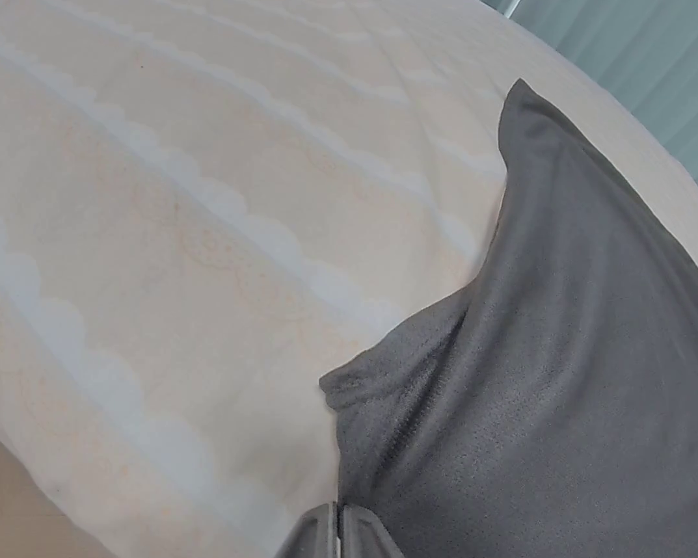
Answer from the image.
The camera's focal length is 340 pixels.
(1) what's the real distance the spot at (268, 479) to the spot at (125, 529)
[mm]
Solution: roughly 49 mm
(2) I need to know: is the spot at (85, 415) over 50 mm from the camera?
Solution: yes
(3) Give the depth of the spot at (433, 88) relative to the camera. [mm]
Solution: roughly 259 mm
